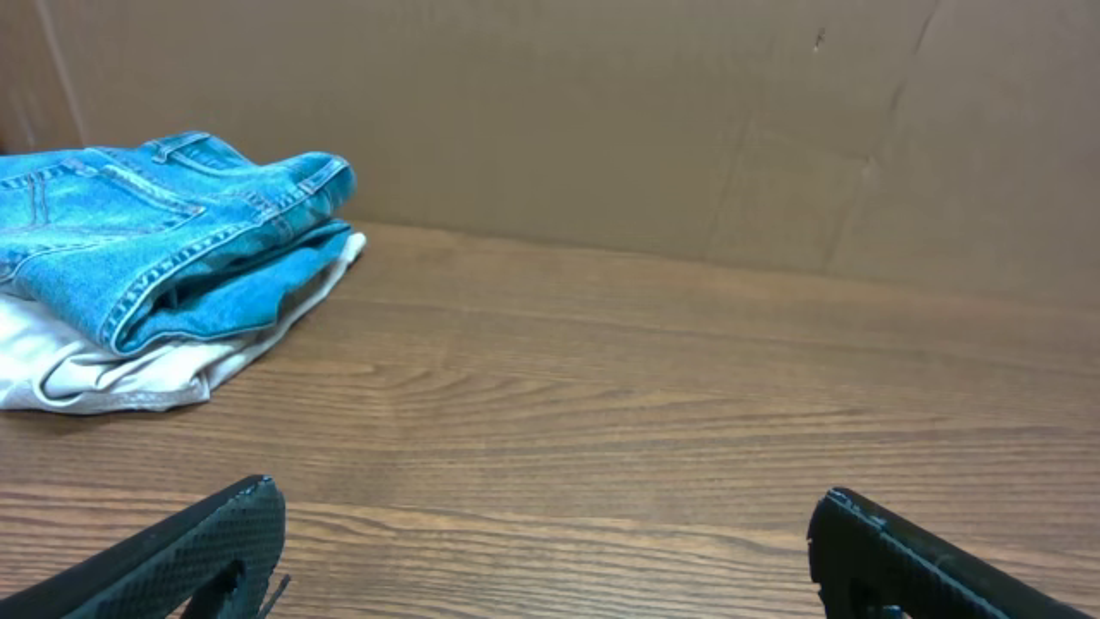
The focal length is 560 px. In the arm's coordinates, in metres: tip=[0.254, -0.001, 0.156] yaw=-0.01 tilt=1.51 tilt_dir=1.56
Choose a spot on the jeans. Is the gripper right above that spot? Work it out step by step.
Jeans: at (164, 232)
Spot straight below the gripper: below the image
Error right in the image: about -0.241 m
Error up in the image: about 0.268 m
Image right, in the arm's axes = (cos(yaw), sin(yaw)) = (cos(-0.01), sin(-0.01)) = (1.000, -0.010)
Image up, in the arm's axes = (-sin(yaw), cos(yaw)) = (0.010, 1.000)
Move = error right * image right + error up * image up = -0.241 * (1.000, -0.010) + 0.268 * (0.010, 1.000) = (-0.238, 0.270) m
Target = tip + move = (0.254, -0.001) + (-0.238, 0.270) = (0.016, 0.269) m
Distance to move = sqrt((-0.238)^2 + 0.270^2) = 0.360 m
Lined up (within 0.02 m)? 0.360 >= 0.02, so no
